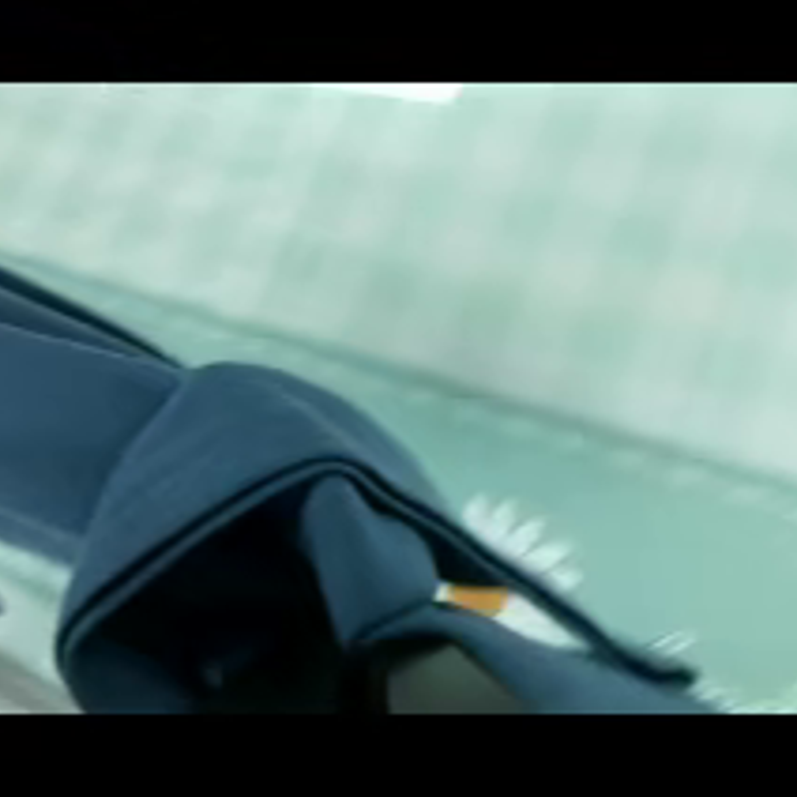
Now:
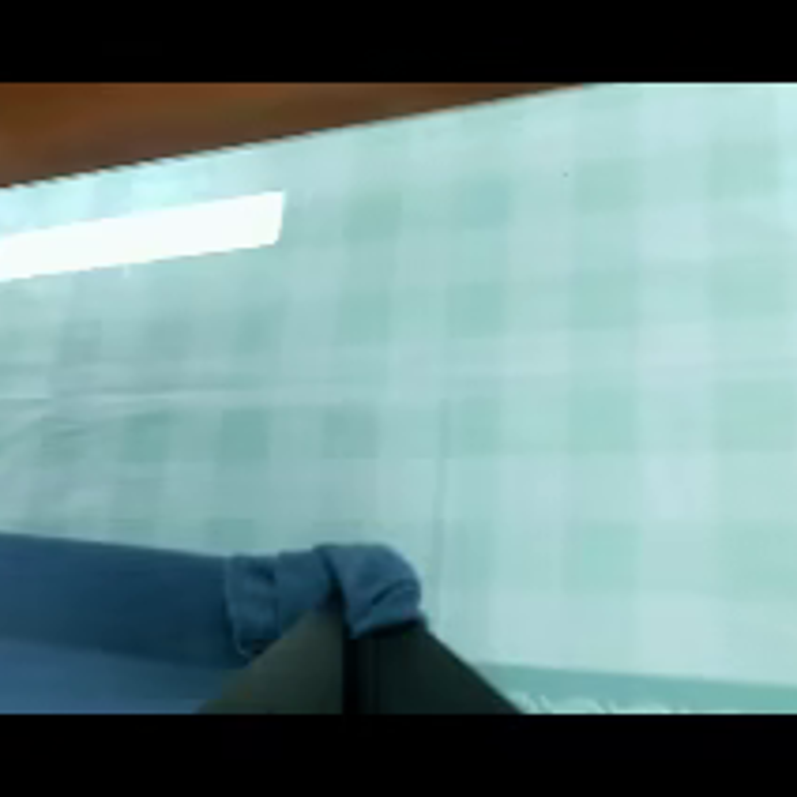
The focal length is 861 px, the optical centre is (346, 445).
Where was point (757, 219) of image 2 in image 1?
out of view
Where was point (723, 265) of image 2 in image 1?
out of view
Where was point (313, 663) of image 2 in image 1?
on the gripper
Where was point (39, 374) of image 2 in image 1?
[324, 112]
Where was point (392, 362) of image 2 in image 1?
[694, 187]
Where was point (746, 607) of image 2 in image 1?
out of view
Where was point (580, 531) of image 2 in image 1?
out of view
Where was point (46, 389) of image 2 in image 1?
[329, 128]
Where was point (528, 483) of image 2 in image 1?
out of view
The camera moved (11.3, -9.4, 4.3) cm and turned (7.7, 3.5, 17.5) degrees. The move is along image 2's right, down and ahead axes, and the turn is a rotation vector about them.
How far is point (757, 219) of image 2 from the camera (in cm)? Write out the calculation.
In image 1: out of view, so can't triangulate
Estimated depth ~ 49.9 cm
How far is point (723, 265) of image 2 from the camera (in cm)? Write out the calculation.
In image 1: out of view, so can't triangulate
Estimated depth ~ 49.9 cm
